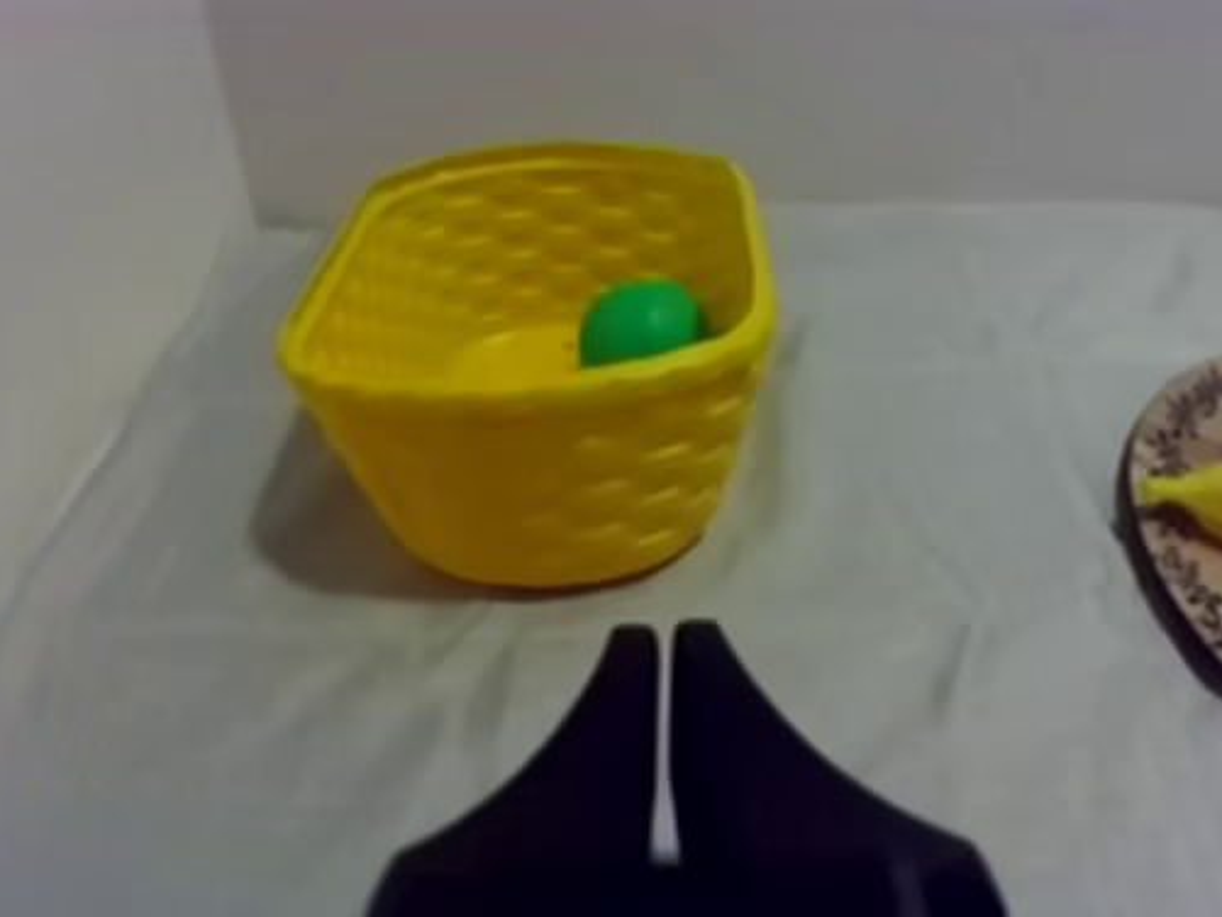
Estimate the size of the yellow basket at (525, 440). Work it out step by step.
Physical size ~ 18.1 cm
Opposite edges: (284, 365), (769, 365)
Size in pixels = 769 - 284 = 485 px
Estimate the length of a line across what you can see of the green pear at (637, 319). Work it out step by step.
Physical size ~ 5.9 cm
Opposite edges: (580, 330), (700, 308)
Size in pixels = sqrt((700 - 580)**2 + (330 - 308)**2) = 122 px
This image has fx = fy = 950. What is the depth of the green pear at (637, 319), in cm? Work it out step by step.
Distance from the camera = focal length * physical size / size in pixels = 950 * 5.9 / 122 = 45.9 cm
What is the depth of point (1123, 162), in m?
0.63
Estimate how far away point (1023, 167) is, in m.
0.65
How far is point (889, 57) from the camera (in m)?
0.61
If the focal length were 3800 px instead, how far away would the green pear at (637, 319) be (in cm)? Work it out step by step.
Distance from the camera = focal length * physical size / size in pixels = 3800 * 5.9 / 122 = 183.8 cm
